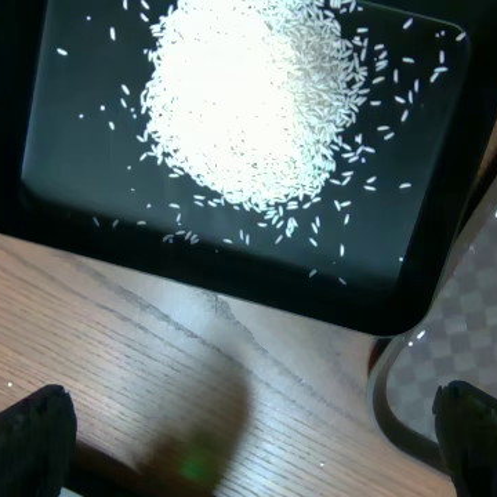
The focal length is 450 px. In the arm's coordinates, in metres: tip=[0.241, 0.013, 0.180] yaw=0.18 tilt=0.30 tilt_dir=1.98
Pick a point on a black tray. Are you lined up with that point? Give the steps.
Black tray: pixel (51, 185)
Spot straight below the gripper: (270, 255)
Gap right in the image ≈ -0.141 m
Gap up in the image ≈ 0.042 m
Image right, in the arm's axes = (cos(yaw), sin(yaw)) = (cos(0.18), sin(0.18)) = (0.984, 0.179)
Image up, in the arm's axes = (-sin(yaw), cos(yaw)) = (-0.179, 0.984)
Move = gap right · image right + gap up · image up = -0.141 · (0.984, 0.179) + 0.042 · (-0.179, 0.984) = (-0.146, 0.016) m
Target = tip + move = (0.241, 0.013) + (-0.146, 0.016) = (0.095, 0.029) m
Distance to move = √((-0.146)² + 0.016²) = 0.147 m
Lined up (within 0.02 m)? 0.147 ≥ 0.02, so no
